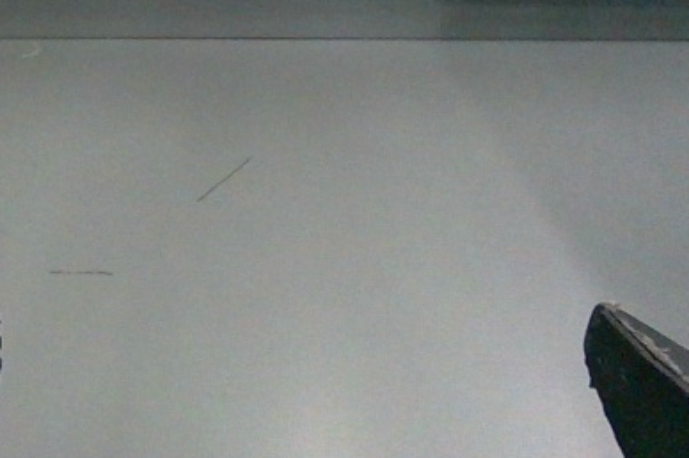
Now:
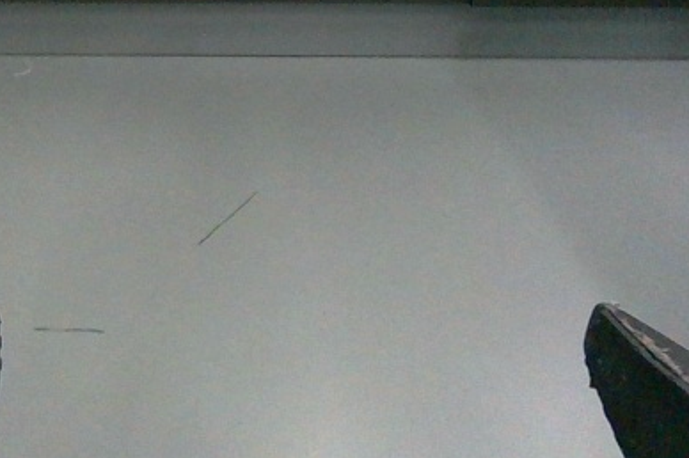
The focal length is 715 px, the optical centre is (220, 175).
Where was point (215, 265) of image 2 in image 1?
[214, 221]
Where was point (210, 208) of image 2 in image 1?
[209, 173]
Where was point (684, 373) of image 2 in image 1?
on the gripper
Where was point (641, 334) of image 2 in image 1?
on the gripper
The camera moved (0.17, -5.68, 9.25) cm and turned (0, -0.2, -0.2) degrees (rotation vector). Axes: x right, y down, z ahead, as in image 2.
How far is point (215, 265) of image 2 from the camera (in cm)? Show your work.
Same point in image 1: (214, 221)
Lens distortion: small
Corrected for the turn = (214, 221) rotated by (0, 0.2, 0.2) degrees = (216, 221)
Disparity in y = 221 − 265 = -44 px
Pixels from centre = 221 − 175 = 46 px
Depth = (focal length × move down − pixels from centre × move ahead) / disparity = (715 × (-5.68) − 46 × 9.25) / (-44) = (-4061.2 − 425.5) / (-44) = -4486.7 / (-44) = 102.0 cm
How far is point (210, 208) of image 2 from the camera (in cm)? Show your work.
Same point in image 1: (209, 173)
Lens distortion: small
Corrected for the turn = (209, 173) rotated by (0, 0.2, 0.2) degrees = (212, 173)
Disparity in y = 173 − 208 = -35 px
Pixels from centre = 173 − 175 = -2 px
Depth = (focal length × move down − pixels from centre × move ahead) / disparity = (715 × (-5.68) − (-2) × 9.25) / (-35) = (-4061.2 − (-18.5)) / (-35) = -4042.7 / (-35) = 115.5 cm
